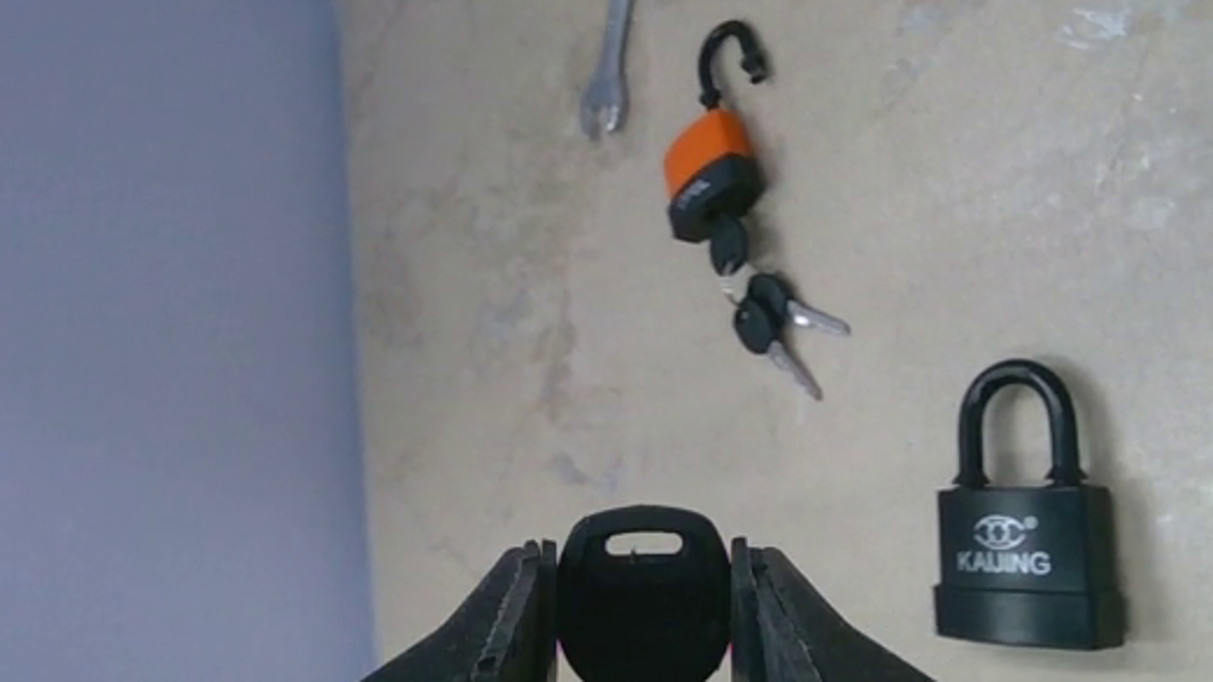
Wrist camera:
If something is placed just right of the key at [641, 599] in the picture, is it on the side of the key at [641, 599] that faces the black padlock? yes
Of the black padlock or the key at [641, 599], which one would someone be wrong to call the one on the right in this photo? the key
In a depth map where nearer surfaces are rendered brighter, which of the key at [641, 599] or the black padlock would appear brighter? the key
